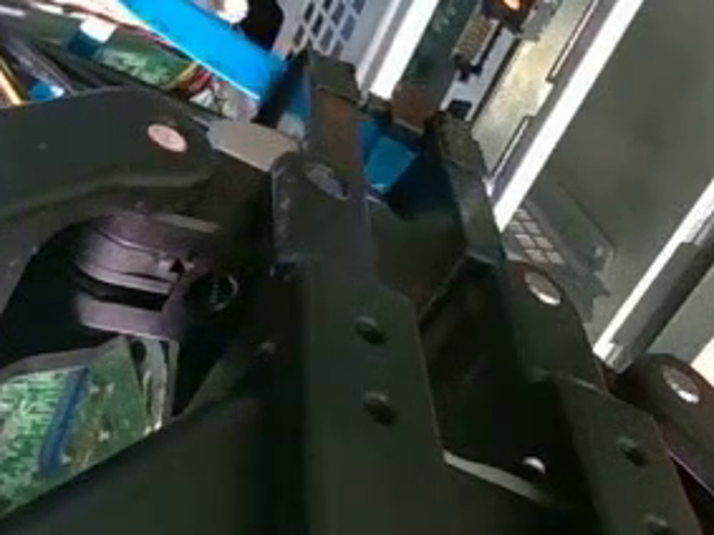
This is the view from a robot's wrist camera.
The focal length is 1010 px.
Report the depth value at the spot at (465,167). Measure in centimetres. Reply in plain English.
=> Looking through the camera, the spot at (465,167) is about 15.0 cm away.
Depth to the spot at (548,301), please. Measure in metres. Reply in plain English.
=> In this image, the depth of the spot at (548,301) is roughly 0.125 m.
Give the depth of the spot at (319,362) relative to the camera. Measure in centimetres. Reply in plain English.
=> The z-distance from the camera to the spot at (319,362) is 8.3 cm.
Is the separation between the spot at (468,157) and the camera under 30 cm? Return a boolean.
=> true
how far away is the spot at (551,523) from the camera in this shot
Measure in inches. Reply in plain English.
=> Measured from the camera, the spot at (551,523) is 3.6 in away.
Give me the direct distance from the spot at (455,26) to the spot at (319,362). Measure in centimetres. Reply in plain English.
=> The straight-line distance between the spot at (455,26) and the spot at (319,362) is 12.6 cm.
